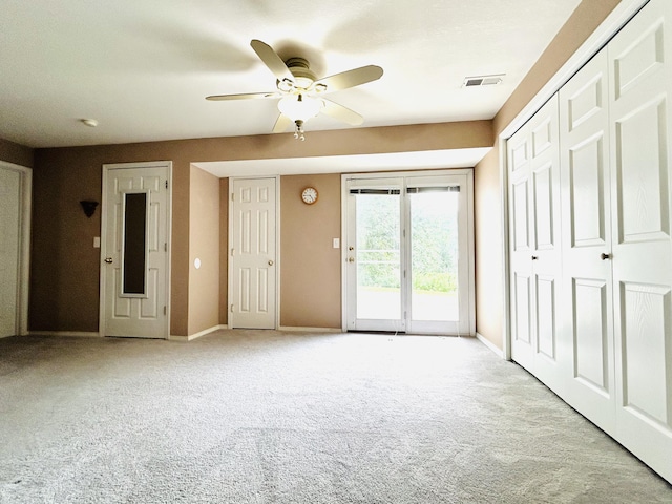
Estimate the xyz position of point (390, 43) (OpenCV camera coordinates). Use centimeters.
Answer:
(36, -140, 226)

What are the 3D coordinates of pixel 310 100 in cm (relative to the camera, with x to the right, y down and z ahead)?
(-18, -107, 237)

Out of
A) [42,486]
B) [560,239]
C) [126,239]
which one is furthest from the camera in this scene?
[126,239]

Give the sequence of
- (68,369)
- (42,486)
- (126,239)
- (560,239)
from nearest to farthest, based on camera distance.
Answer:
(42,486)
(560,239)
(68,369)
(126,239)

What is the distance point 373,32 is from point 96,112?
2836 mm

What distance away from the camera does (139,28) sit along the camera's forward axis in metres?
2.10

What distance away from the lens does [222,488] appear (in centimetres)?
134

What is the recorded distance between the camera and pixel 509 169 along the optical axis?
10.2 ft

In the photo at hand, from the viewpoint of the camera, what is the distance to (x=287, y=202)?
4.60m

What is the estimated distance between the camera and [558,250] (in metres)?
2.25

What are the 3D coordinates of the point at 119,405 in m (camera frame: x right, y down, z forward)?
(-1.39, 0.98, 2.15)

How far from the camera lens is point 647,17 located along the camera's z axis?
1.44m

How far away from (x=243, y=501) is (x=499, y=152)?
11.0ft

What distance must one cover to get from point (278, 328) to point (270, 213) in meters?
1.57

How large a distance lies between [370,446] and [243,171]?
3718 mm

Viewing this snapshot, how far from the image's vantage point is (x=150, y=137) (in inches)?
157

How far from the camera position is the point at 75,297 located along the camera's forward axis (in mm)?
4246

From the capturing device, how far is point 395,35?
2.17 metres

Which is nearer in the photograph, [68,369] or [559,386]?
[559,386]

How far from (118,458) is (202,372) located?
1275mm

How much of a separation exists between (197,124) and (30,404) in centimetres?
281

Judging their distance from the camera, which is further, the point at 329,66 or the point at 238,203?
the point at 238,203

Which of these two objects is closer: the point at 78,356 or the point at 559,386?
the point at 559,386
